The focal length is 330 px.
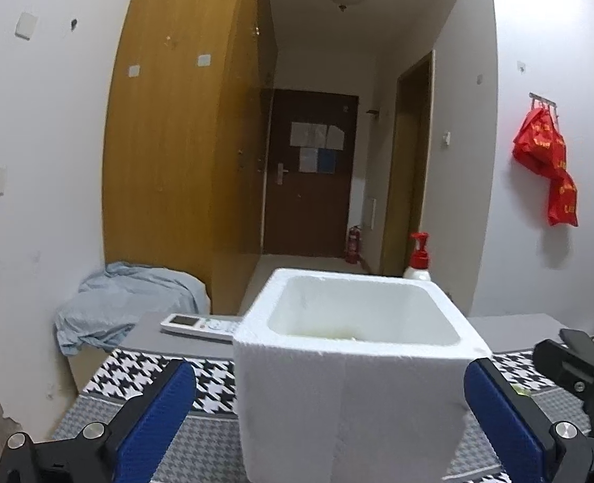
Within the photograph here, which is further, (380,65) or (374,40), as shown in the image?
(380,65)

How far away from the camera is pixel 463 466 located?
243 mm

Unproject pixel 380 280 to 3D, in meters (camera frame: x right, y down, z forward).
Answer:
(0.090, 0.041, 0.342)

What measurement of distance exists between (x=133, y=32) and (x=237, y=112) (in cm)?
79.9

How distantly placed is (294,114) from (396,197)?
1.741 m

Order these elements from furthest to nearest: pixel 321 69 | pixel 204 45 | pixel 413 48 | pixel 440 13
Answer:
1. pixel 321 69
2. pixel 413 48
3. pixel 440 13
4. pixel 204 45

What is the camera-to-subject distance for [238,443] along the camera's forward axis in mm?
289

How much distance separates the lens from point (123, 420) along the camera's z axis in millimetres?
71

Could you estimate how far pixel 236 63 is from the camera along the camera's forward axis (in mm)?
1524

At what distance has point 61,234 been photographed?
107.6 centimetres

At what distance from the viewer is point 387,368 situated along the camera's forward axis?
0.187 metres

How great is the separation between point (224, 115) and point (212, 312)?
94.8 centimetres

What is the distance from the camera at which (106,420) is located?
0.288 m

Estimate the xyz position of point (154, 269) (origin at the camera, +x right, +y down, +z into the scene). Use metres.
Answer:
(-0.675, 0.121, 1.425)

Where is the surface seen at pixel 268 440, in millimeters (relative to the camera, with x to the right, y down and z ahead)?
(-25, 148, 210)

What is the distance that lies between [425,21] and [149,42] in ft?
6.661

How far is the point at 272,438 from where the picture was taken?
20.9 centimetres

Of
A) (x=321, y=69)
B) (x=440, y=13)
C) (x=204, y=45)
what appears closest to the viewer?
(x=204, y=45)

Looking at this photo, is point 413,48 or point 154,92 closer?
point 154,92

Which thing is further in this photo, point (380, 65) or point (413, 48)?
point (380, 65)

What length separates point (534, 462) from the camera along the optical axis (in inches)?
1.91

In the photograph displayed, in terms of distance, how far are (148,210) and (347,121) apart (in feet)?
9.815

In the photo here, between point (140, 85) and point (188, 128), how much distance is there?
360 mm
